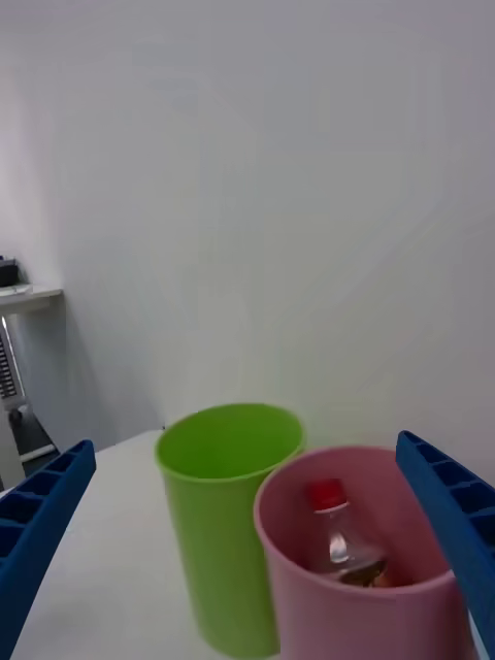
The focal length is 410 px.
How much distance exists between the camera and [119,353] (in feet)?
3.47

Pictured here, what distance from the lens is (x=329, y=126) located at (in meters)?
0.46

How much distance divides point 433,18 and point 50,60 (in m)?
0.97

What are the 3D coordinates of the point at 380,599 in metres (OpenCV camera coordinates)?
(0.081, 0.158, 0.237)

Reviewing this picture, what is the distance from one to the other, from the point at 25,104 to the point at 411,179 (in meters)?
1.23

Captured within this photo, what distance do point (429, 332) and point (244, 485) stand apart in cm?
24.5

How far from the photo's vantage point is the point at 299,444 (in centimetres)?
42.1

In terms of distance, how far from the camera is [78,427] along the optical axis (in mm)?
1468

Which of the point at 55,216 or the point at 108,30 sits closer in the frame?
the point at 108,30

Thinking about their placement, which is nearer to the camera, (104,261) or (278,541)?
(278,541)

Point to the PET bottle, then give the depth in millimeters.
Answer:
(340,541), 370 millimeters

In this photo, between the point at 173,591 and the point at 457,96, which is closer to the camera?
the point at 457,96

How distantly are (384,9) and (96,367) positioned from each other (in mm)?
1079

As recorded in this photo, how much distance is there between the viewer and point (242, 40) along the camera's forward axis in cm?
52.0

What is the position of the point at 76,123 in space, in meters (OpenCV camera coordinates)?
(-0.392, -0.495, 0.945)

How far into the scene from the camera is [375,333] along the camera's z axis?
0.47 meters

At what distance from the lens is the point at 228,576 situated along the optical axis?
39.1 cm

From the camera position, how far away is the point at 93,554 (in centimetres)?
58.9
